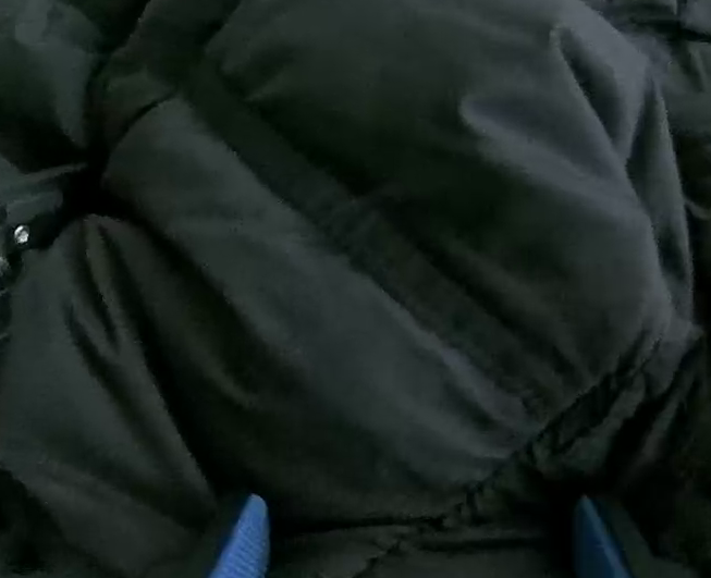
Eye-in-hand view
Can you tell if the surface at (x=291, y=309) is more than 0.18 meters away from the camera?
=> No.
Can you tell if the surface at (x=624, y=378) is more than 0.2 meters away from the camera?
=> No.
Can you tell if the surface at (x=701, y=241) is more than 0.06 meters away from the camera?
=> Yes.
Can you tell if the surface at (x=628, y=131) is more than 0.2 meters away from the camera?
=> No.
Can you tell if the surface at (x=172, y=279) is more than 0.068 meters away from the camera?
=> Yes.
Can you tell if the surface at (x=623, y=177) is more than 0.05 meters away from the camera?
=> Yes.
